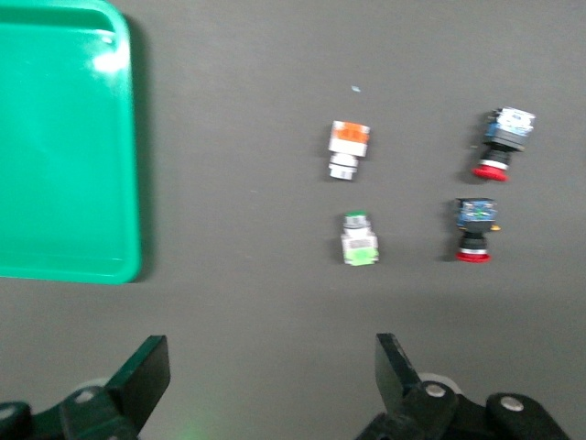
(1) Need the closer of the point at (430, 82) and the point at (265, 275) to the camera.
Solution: The point at (430, 82)
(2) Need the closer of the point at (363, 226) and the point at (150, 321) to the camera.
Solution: The point at (363, 226)
